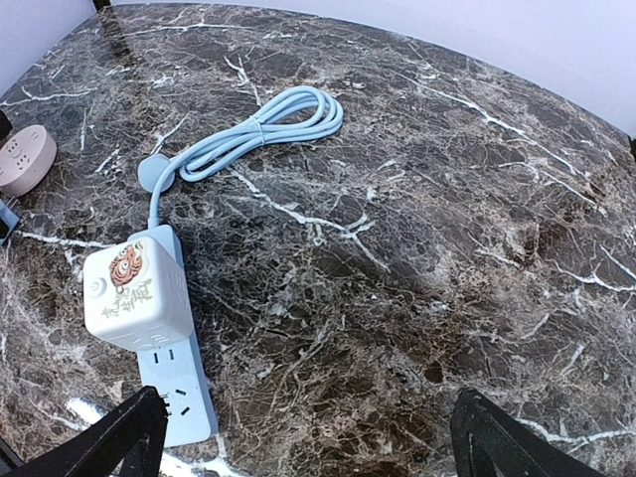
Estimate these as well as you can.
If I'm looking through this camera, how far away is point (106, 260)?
7.4 inches or so.

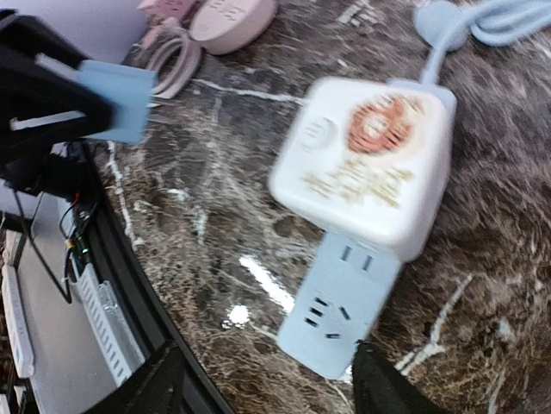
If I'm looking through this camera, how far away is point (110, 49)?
18.6 inches or so.

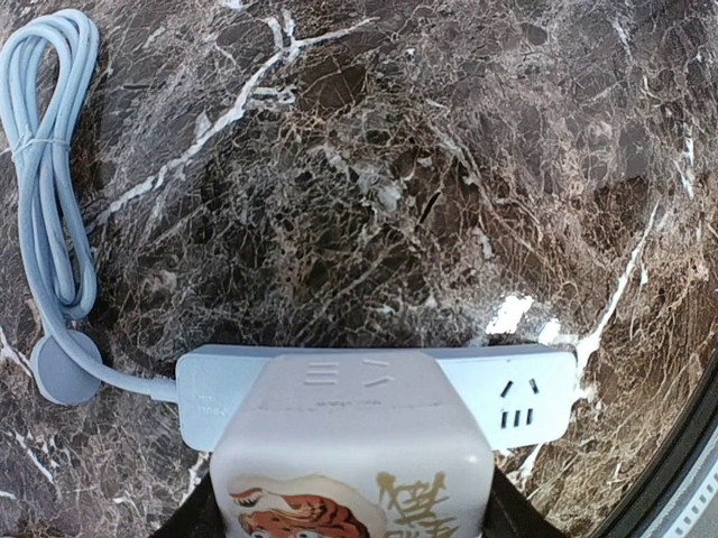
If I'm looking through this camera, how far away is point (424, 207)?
6.8 inches or so.

